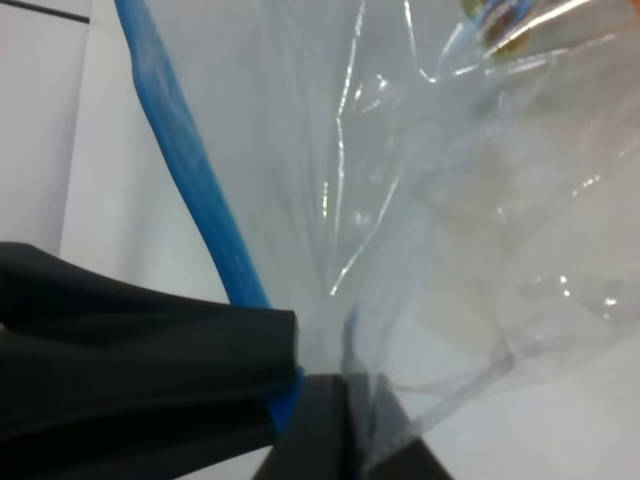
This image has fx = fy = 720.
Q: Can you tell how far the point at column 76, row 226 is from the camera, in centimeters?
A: 74.1 centimetres.
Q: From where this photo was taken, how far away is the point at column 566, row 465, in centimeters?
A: 24.1 centimetres.
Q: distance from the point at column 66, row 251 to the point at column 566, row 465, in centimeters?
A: 62.5 centimetres.
